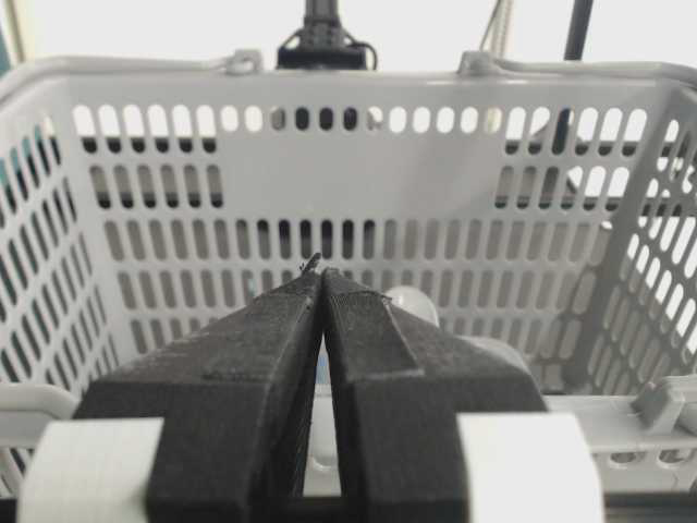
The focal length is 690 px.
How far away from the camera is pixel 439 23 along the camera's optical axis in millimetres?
967

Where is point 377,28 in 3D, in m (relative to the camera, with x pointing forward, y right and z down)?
(0.970, 0.058, -0.319)

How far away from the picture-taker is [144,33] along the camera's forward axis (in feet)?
3.221

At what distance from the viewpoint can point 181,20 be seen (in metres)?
0.970

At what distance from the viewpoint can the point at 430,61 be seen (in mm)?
996

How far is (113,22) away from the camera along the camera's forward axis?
976 millimetres

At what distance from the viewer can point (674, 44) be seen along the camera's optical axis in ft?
3.237

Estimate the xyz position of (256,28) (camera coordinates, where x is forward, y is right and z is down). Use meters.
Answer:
(0.973, -0.111, -0.320)

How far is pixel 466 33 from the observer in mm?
972

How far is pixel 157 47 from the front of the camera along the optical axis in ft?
3.254

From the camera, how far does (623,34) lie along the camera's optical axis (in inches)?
38.48
